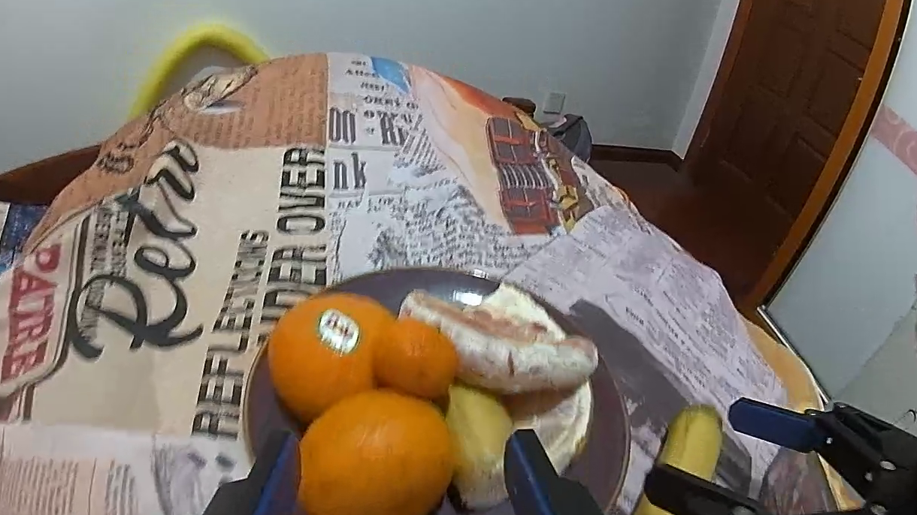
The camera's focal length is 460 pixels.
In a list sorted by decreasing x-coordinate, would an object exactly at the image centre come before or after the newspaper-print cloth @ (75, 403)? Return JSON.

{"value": "before"}

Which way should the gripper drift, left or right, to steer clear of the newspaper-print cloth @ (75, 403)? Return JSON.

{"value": "right"}

